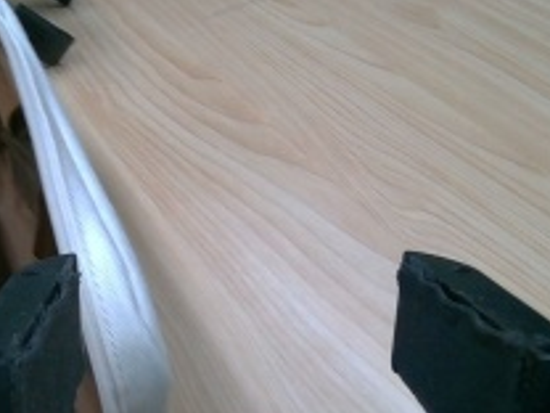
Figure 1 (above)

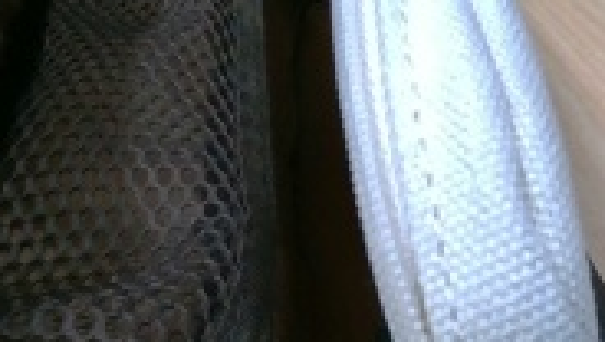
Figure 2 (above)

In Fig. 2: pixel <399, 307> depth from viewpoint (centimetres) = 6.6
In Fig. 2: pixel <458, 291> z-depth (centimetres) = 6.5
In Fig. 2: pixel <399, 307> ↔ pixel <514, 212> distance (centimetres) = 1.5
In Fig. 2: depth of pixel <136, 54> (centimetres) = 14.1
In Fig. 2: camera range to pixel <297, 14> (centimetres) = 24.0
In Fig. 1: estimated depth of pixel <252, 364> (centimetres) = 22.8
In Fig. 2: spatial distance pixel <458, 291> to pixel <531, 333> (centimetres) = 0.8
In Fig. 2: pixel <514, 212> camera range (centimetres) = 6.7
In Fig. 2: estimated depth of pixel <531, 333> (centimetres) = 6.4
